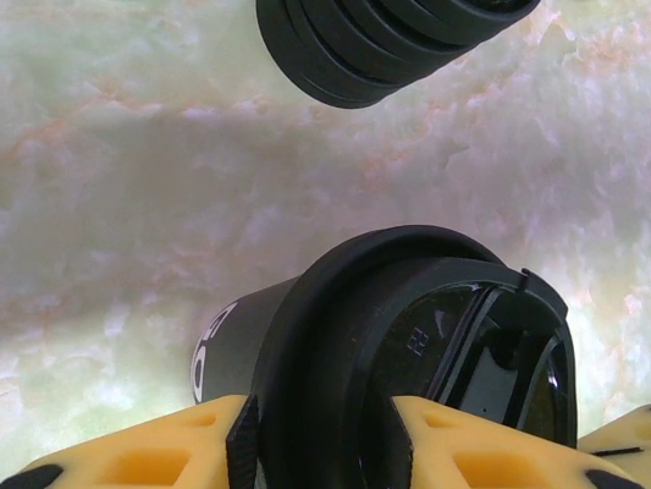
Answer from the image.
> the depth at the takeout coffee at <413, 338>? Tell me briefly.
The camera is separated from the takeout coffee at <413, 338> by 10.1 cm.
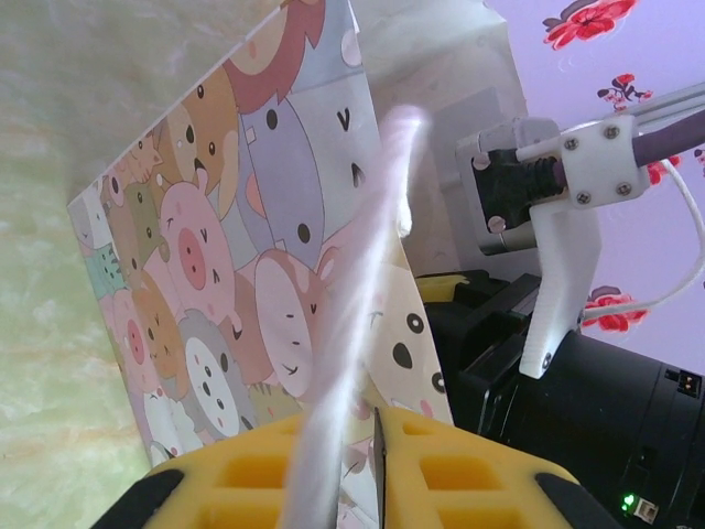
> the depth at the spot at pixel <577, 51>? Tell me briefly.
The camera is separated from the spot at pixel <577, 51> by 68.3 cm.
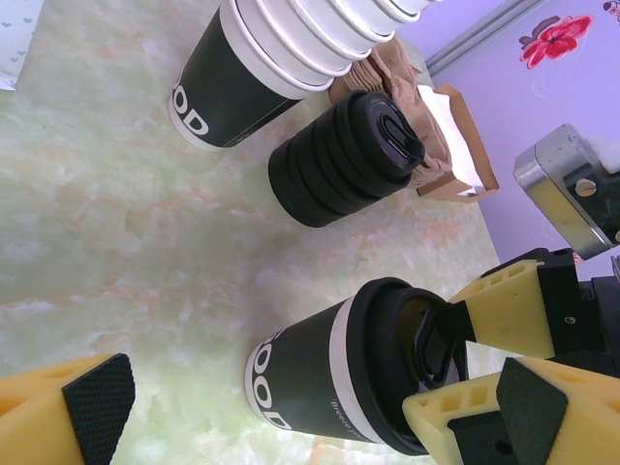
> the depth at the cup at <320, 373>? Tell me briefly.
The camera is separated from the cup at <320, 373> by 19.8 cm.
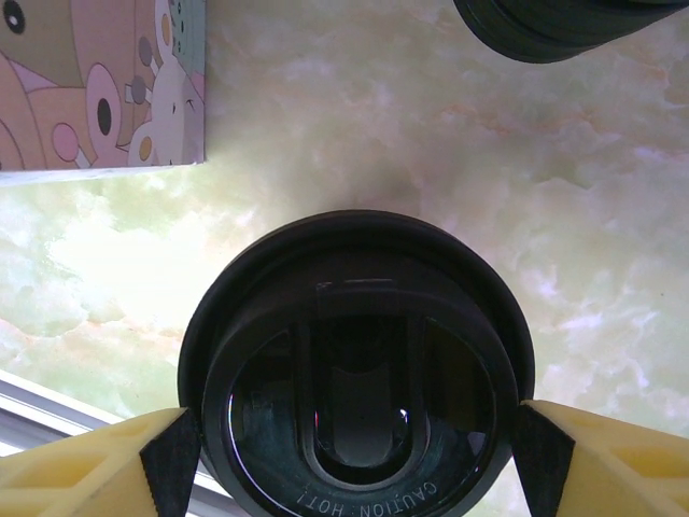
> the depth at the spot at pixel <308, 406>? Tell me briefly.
The camera is separated from the spot at pixel <308, 406> by 9.3 cm.
